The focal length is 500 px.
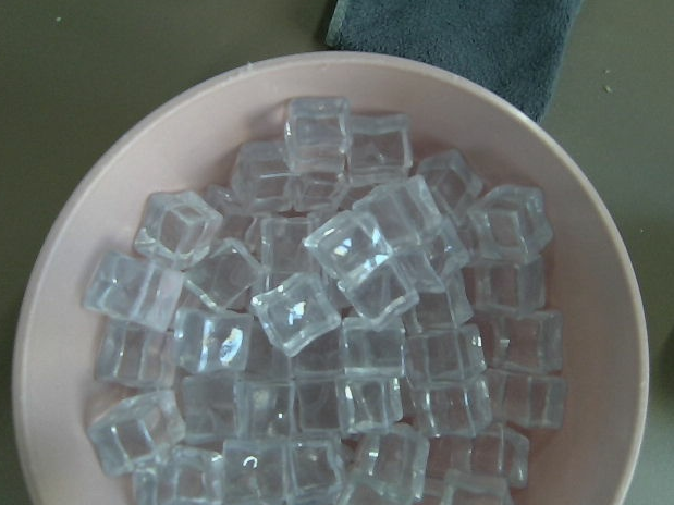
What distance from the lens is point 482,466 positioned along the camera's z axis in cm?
19.9

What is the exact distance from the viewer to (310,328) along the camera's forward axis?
0.192 meters

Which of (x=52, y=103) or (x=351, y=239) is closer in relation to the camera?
(x=351, y=239)

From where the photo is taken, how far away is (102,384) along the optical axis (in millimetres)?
183

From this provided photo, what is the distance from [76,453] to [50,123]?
158 mm

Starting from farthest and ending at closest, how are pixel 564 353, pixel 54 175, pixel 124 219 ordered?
1. pixel 54 175
2. pixel 564 353
3. pixel 124 219

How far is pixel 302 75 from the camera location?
16.6 centimetres

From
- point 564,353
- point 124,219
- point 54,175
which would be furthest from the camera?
point 54,175

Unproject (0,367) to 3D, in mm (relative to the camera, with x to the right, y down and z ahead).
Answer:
(-155, 53, 231)

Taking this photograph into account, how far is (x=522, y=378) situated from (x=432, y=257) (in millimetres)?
60

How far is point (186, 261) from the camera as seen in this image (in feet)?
0.620

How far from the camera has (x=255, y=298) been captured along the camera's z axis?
0.191 meters

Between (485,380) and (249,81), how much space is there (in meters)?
0.144

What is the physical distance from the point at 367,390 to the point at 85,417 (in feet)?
0.334

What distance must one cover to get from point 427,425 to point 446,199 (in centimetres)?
9.1

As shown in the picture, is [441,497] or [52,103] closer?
[441,497]

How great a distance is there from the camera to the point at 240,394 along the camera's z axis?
0.195m

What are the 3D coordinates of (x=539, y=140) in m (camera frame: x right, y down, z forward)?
(0.069, -0.038, 0.171)

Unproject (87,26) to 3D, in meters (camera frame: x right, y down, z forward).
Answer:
(-0.123, -0.111, 0.247)

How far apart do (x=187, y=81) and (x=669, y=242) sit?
0.277 m

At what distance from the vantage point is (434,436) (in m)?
0.203

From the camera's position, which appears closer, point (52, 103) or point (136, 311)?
point (136, 311)

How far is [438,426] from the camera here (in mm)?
202
